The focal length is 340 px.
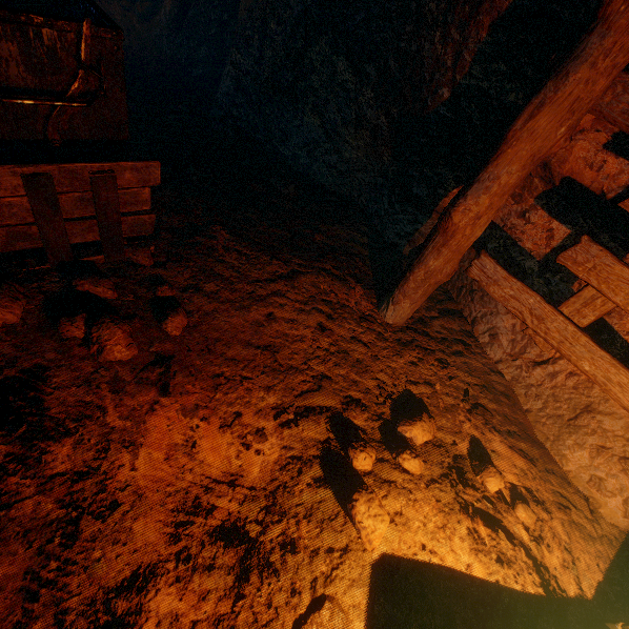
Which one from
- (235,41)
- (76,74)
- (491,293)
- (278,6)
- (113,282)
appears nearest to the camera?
(76,74)

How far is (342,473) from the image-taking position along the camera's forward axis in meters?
2.31

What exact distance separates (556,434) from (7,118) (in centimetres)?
482

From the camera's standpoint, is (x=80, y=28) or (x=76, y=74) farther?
(x=76, y=74)

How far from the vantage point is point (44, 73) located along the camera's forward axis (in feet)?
6.58

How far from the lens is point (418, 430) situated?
2.70m

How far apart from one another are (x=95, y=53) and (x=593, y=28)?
2.90 m

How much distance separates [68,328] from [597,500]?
429cm

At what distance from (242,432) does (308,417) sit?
524 mm

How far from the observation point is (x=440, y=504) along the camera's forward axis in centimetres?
235

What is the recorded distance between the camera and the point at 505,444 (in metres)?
3.02

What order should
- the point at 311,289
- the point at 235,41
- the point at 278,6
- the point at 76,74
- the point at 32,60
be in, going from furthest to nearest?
the point at 235,41
the point at 278,6
the point at 311,289
the point at 76,74
the point at 32,60

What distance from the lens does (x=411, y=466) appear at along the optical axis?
2428mm

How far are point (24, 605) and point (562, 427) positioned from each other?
3921 mm

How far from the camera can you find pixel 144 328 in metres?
2.53

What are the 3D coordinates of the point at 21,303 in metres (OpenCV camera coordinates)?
(-1.90, -0.07, 2.13)

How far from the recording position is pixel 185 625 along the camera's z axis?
1618mm

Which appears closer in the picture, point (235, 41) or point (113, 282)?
point (113, 282)

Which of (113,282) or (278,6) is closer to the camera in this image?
(113,282)

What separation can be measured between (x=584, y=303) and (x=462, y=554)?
2.02 meters

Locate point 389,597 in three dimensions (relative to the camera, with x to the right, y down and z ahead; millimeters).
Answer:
(421, 1597, 1885)

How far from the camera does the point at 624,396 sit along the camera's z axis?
8.44 feet

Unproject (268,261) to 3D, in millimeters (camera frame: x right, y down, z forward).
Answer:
(-464, -530, 3377)
